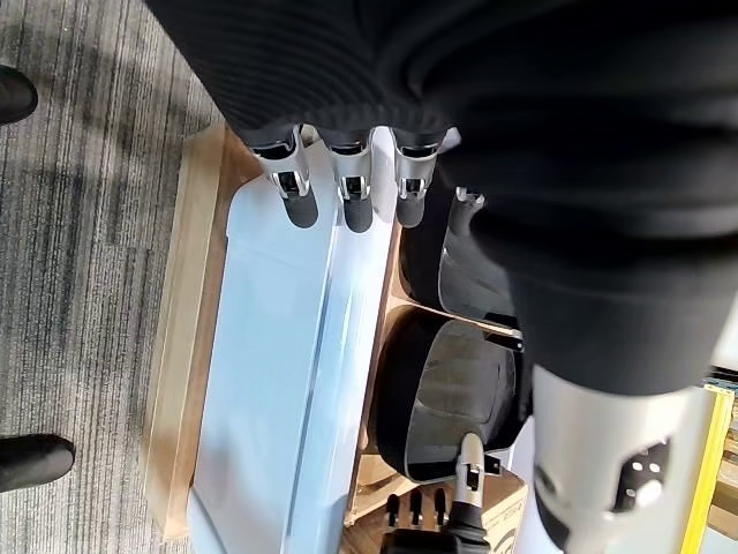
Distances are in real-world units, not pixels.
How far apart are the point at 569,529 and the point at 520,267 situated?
0.201 feet

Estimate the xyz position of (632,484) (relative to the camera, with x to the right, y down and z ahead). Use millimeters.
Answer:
(48, 35, 68)

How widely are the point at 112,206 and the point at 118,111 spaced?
13.5 cm

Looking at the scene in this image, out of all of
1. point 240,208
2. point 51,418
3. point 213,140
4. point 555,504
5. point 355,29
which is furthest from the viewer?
point 51,418

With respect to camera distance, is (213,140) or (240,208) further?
(213,140)

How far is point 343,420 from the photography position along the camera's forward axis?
0.566 feet

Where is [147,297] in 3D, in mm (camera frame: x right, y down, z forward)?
(-364, -1, 573)

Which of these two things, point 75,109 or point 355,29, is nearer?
point 355,29

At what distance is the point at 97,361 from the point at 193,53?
630mm

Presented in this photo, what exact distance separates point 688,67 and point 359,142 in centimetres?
10.1

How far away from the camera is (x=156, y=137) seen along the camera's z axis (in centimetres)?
55.2

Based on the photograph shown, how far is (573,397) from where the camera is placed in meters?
0.065

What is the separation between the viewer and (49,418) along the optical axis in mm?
517

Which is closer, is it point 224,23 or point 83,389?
point 224,23

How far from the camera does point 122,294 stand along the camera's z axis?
552mm

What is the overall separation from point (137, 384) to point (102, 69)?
466mm

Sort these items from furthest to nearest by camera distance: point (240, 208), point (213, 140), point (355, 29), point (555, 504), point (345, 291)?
point (213, 140) > point (240, 208) > point (345, 291) > point (555, 504) > point (355, 29)

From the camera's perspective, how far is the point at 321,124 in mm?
87

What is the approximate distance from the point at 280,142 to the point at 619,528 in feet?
0.415

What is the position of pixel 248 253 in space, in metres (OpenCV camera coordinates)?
(-0.129, -0.045, 0.361)

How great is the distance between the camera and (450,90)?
5.6cm

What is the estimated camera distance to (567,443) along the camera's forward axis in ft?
0.230

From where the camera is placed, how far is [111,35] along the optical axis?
1.646 feet
